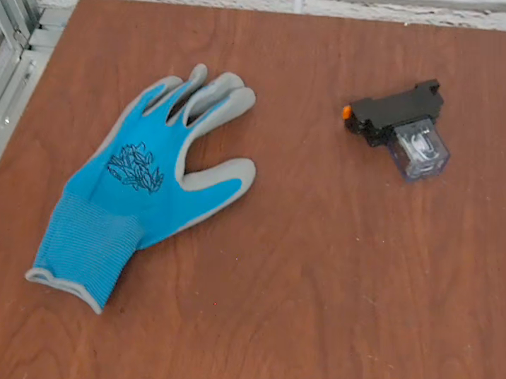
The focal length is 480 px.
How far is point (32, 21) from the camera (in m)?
0.520
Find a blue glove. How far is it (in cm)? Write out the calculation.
Position in the image: (131, 200)
Opposite edges: (50, 285), (247, 88)
Size in the image = sqrt((247 - 50)**2 + (285 - 88)**2) = 279 px
True size ~ 20.9 cm
Depth = focal length * true size / size in the image = 480 * 20.9 / 279 = 36.0 cm
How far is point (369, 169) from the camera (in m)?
0.370
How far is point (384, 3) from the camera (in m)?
0.440
